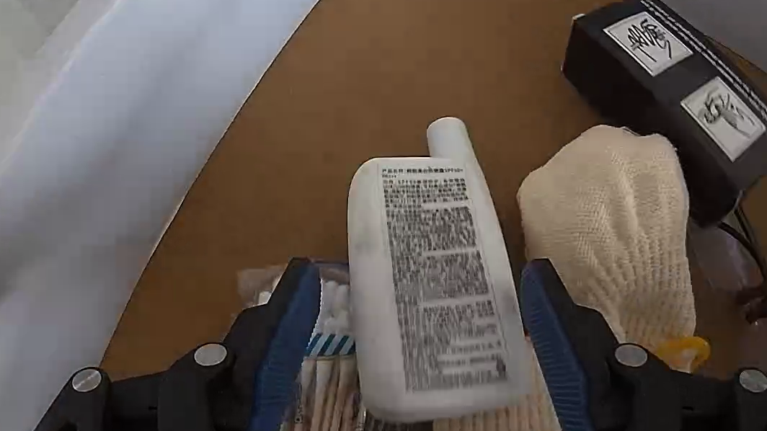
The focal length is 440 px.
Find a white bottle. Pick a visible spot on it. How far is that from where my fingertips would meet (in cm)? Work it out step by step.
Where the fingertips would meet: pixel (414, 271), depth ≈ 13.1 cm
White bottle: pixel (435, 291), depth ≈ 11.9 cm
Forward = object depth − fingertip depth = 11.9 − 13.1 = -1.2 cm
Right of the fingertips ≈ 0.6 cm
Down from the fingertips ≈ 0.3 cm
Straight-line distance = √(forward² + right² + down²) = √((-1.2)² + 0.6² + 0.3²) = 1.4 cm
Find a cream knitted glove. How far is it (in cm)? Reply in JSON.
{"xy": [615, 233], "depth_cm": 12.9}
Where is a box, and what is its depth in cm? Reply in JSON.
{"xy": [153, 60], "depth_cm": 13.0}
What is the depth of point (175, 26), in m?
0.133
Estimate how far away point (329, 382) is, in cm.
12.2
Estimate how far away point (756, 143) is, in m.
0.132
